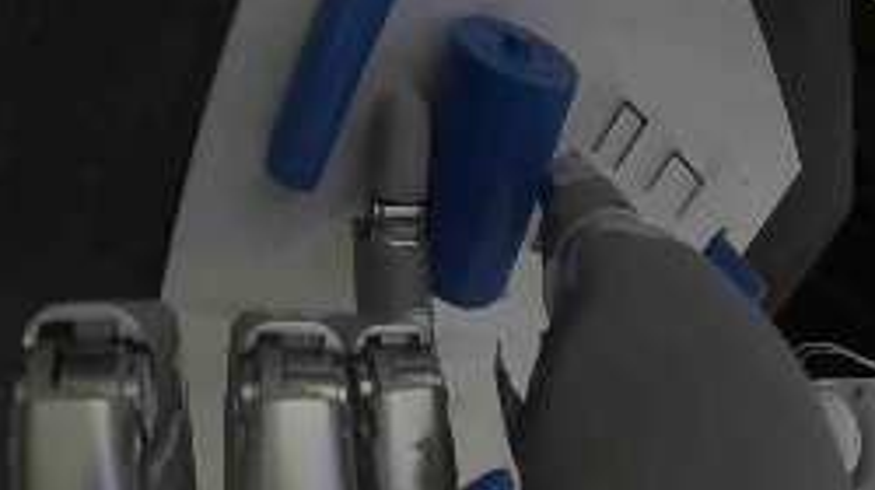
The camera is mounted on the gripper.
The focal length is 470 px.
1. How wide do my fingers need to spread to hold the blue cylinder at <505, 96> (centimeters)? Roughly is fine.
My estimate is 3 centimeters.
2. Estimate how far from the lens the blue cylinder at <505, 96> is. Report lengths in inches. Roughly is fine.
The blue cylinder at <505, 96> sits about 4 inches away.
